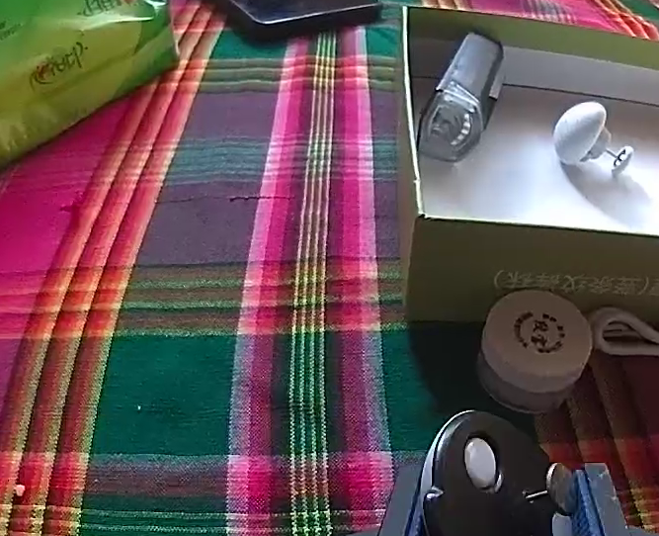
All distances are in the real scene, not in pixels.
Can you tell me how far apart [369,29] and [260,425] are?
23.1cm

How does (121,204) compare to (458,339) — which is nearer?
(458,339)

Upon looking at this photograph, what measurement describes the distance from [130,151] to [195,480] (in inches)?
5.51

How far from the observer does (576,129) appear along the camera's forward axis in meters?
0.20

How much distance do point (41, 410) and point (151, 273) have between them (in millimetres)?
54

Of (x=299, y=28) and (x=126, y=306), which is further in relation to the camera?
(x=299, y=28)

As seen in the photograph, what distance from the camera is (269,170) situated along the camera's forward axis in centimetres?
21.8

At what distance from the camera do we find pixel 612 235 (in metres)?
0.14

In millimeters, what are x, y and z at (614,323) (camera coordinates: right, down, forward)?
(77, 15, 153)

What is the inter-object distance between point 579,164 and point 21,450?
21.2 centimetres

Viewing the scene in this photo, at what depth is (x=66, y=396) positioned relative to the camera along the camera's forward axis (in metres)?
0.15

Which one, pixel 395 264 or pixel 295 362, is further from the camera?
pixel 395 264

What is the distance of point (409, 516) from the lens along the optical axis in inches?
3.75

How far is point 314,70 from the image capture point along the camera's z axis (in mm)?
269

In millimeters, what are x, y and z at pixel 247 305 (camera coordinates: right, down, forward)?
(-24, 10, 173)

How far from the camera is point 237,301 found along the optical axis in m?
0.17

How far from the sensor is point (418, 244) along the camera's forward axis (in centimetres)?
14.5

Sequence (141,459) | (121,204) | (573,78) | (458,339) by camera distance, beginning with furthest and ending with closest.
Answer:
(573,78) > (121,204) > (458,339) > (141,459)

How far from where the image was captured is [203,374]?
156 millimetres

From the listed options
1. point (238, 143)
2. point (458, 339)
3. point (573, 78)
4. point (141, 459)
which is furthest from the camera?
point (573, 78)

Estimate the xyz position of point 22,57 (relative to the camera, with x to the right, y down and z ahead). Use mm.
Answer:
(-132, -86, 219)

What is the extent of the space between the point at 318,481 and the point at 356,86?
0.587 feet

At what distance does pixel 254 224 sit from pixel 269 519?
0.319 ft
